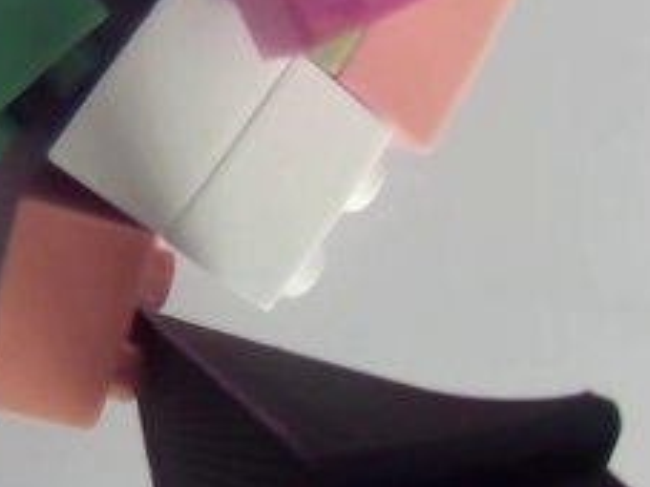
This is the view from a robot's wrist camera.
the orange brick near x=67, y=305 depth value (m) ... 0.084
the white brick near x=221, y=136 depth value (m) ... 0.085
the surface at x=622, y=50 depth value (m) ... 0.151
the surface at x=548, y=55 depth value (m) ... 0.141
the surface at x=430, y=107 depth value (m) ... 0.096
